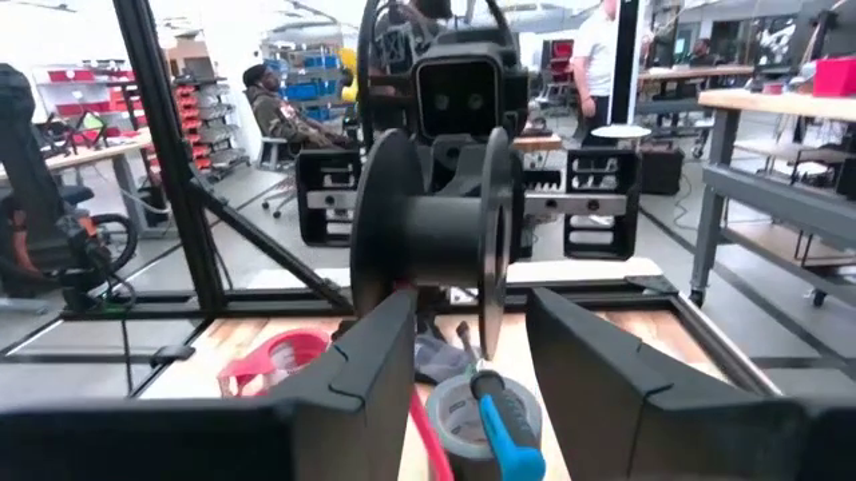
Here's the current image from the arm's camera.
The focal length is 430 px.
In distance from the camera, the grey tape roll near 450,405 compared with the spool near 430,239 is farther.
Considering only the image's vertical axis, the way the grey tape roll near 450,405 lies from the spool near 430,239 is down.
